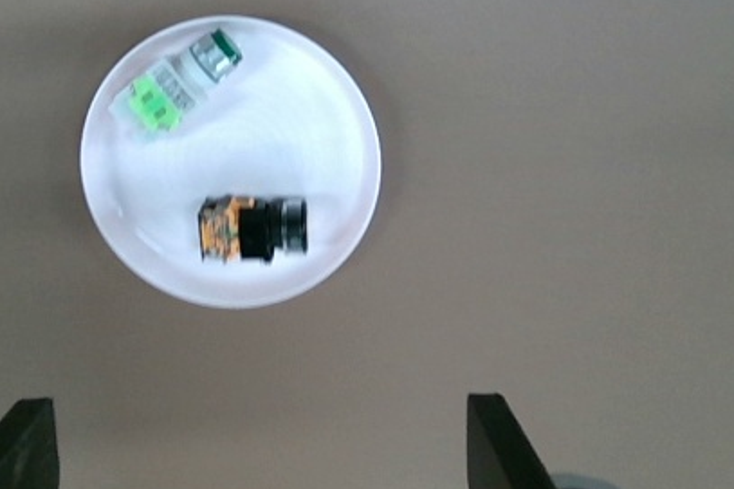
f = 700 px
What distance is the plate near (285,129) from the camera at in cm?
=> 44.1 cm
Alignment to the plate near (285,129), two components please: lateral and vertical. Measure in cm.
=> Right 0.0 cm / up 4.3 cm
